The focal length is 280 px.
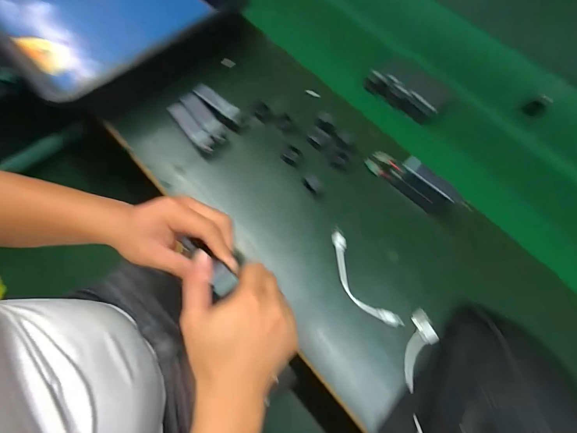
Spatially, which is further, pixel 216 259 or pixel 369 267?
pixel 369 267

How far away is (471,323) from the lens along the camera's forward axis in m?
0.351

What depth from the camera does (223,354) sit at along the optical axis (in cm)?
24.5

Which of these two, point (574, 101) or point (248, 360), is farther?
point (574, 101)

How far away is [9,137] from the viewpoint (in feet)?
3.117

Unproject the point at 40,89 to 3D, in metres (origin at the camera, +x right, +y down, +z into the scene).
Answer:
(-0.737, -0.377, 0.844)

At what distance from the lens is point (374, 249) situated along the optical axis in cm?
45.4

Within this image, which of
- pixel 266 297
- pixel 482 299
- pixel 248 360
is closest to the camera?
pixel 248 360

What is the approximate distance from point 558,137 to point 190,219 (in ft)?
2.797

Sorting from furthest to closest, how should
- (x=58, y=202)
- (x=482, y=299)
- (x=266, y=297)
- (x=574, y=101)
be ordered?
1. (x=574, y=101)
2. (x=482, y=299)
3. (x=58, y=202)
4. (x=266, y=297)

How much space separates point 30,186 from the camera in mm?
323

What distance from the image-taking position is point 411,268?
1.471ft

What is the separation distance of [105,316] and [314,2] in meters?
0.973

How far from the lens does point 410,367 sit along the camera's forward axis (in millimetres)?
348

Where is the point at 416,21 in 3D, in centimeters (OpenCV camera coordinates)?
(49.7, -75.3, 109.6)

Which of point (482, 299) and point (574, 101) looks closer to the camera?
point (482, 299)

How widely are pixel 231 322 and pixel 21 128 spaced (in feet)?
3.759

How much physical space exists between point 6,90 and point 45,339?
36.95 inches

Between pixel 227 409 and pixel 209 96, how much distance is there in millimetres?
417

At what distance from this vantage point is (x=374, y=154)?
42.5 cm

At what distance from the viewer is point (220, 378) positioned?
0.240m

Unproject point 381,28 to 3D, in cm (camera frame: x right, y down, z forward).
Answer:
(35.1, -70.7, 106.6)

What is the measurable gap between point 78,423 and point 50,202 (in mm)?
228
